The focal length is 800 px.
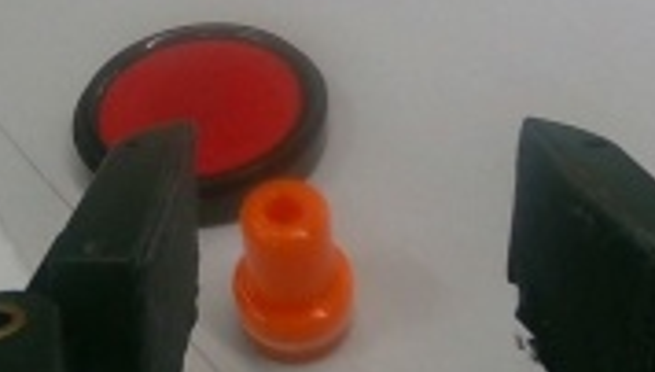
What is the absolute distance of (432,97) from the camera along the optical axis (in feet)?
0.756

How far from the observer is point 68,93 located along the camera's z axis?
239 millimetres

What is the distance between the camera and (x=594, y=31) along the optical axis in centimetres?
24.8

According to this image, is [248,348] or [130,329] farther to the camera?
[248,348]

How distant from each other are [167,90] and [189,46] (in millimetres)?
20

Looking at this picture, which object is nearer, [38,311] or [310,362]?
[38,311]

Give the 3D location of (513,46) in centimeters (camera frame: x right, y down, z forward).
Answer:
(5.6, -4.3, 24.5)

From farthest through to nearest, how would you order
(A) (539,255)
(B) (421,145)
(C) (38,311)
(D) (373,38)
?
(D) (373,38) > (B) (421,145) > (A) (539,255) > (C) (38,311)

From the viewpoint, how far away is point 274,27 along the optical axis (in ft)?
0.839

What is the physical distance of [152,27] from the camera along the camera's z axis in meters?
0.259

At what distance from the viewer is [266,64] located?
225 millimetres

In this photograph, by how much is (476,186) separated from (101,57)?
12.5cm

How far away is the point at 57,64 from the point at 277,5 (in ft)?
0.244

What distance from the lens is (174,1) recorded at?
0.268m

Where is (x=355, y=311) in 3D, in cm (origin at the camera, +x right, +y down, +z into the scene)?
(0.6, 2.8, 18.4)

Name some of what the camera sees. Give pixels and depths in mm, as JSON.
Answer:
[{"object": "small orange stamp", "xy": [292, 270], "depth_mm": 158}]

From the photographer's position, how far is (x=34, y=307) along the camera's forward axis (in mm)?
69

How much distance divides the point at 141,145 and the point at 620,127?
0.160 m
